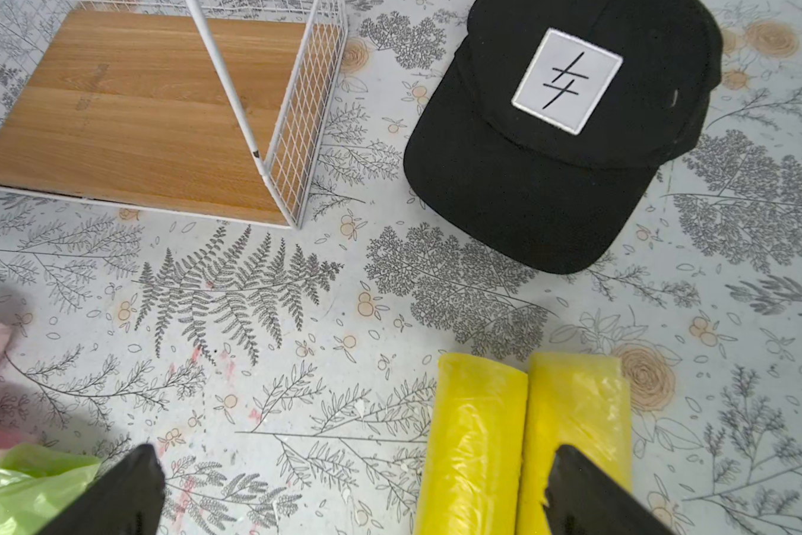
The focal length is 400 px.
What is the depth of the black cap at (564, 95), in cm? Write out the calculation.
Real size ≈ 16.7 cm
Endpoints: (468, 18), (656, 169)
Apparent size = √((656 - 468)² + (169 - 18)²) = 241 px
Distance = focal length × real size / apparent size = 400 × 16.7 / 241 = 27.7 cm
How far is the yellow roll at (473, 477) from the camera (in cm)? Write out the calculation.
Real size ≈ 4.7 cm
Endpoints: (423, 473), (518, 482)
Apparent size = √((518 - 423)² + (482 - 473)²) = 95 px
Distance = focal length × real size / apparent size = 400 × 4.7 / 95 = 19.8 cm
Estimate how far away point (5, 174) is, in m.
0.340
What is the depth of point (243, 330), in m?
0.285
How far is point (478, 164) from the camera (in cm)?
28.7
